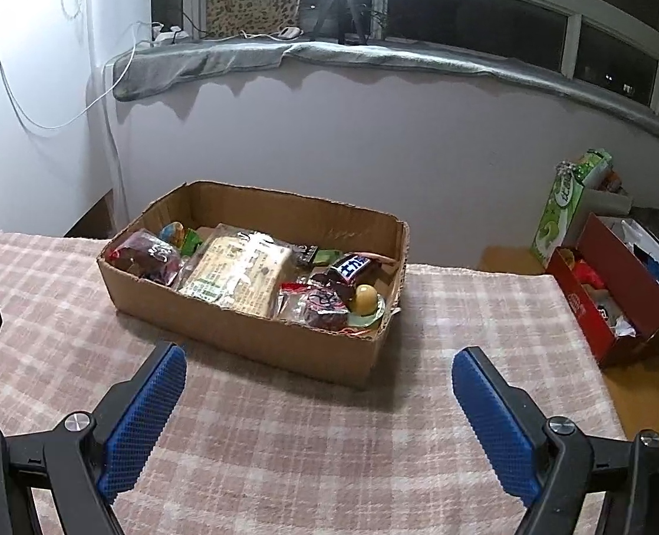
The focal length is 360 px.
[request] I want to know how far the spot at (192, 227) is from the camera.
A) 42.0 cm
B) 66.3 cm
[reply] A)
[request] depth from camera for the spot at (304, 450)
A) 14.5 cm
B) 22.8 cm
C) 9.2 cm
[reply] B)
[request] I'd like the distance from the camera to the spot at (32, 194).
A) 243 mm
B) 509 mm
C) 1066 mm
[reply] B)
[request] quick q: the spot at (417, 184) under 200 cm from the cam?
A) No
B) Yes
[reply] B)
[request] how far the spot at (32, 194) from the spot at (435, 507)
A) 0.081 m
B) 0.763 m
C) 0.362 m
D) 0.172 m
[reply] B)
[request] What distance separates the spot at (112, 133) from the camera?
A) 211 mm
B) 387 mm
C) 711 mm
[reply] C)
